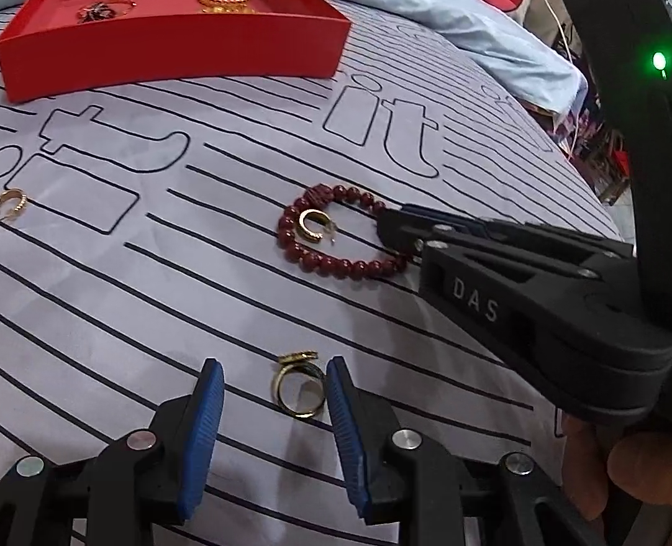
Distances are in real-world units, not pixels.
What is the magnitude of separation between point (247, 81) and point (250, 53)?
2.1cm

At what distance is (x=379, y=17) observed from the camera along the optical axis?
41.7 cm

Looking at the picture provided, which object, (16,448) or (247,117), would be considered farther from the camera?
(247,117)

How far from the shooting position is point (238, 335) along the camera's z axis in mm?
140

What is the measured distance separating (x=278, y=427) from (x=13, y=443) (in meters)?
0.10

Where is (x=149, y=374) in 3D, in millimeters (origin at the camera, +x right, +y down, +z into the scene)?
(-64, 36, 120)

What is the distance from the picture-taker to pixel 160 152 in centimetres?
17.5

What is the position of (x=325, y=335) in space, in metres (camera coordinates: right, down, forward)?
(-0.004, 0.025, 0.151)

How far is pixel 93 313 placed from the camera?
0.12 metres

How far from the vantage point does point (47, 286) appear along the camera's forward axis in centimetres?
12.1

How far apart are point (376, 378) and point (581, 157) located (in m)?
1.52

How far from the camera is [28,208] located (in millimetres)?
134

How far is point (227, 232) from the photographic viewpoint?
0.535 ft

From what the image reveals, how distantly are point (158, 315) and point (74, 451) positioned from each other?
2.40 inches

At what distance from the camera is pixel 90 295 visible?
0.13 meters

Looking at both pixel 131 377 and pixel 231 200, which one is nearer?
pixel 131 377

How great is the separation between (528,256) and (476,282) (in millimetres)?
23

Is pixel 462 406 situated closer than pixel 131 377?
No

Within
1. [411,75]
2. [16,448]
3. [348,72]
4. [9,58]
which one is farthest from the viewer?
[411,75]

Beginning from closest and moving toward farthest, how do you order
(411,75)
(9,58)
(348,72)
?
(9,58), (348,72), (411,75)

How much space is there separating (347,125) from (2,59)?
8.91 inches

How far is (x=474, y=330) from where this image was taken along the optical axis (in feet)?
0.34

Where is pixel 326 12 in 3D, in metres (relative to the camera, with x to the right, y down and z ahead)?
(0.001, -0.203, 0.249)
